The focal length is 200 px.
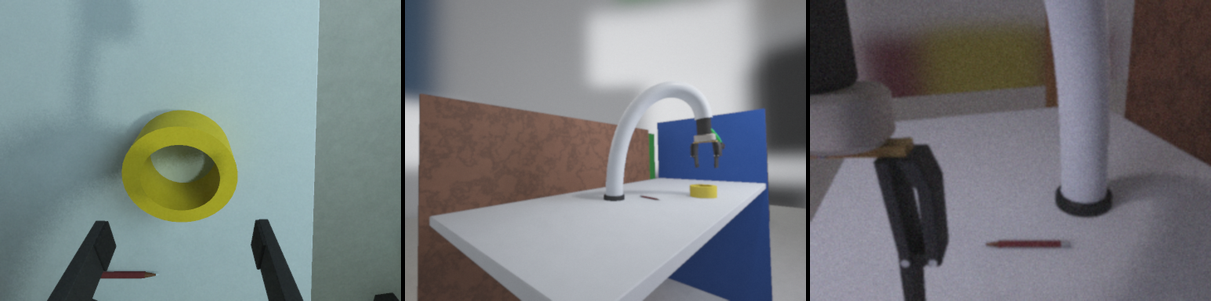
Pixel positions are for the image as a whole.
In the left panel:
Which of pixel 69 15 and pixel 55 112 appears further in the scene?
pixel 55 112

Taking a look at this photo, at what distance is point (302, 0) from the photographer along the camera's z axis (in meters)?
0.17

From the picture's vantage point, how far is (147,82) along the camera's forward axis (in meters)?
0.20

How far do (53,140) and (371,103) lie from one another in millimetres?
1315

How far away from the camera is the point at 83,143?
0.23 meters

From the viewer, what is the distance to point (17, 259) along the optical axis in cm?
31.6

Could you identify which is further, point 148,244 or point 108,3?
point 148,244

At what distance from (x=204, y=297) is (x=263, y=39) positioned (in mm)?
423

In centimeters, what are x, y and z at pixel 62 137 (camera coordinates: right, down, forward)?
(-15.2, -1.5, 22.3)

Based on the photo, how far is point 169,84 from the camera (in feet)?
0.66

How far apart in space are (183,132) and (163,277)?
0.29m

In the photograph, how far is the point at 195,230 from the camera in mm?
294

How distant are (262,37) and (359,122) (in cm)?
117.8

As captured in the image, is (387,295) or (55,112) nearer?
(55,112)

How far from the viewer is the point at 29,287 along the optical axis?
0.35 metres

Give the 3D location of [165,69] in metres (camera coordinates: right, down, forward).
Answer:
(-0.034, -0.077, 0.193)

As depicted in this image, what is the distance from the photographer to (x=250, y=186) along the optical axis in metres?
0.26

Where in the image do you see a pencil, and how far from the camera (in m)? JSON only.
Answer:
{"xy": [127, 274], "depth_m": 0.328}
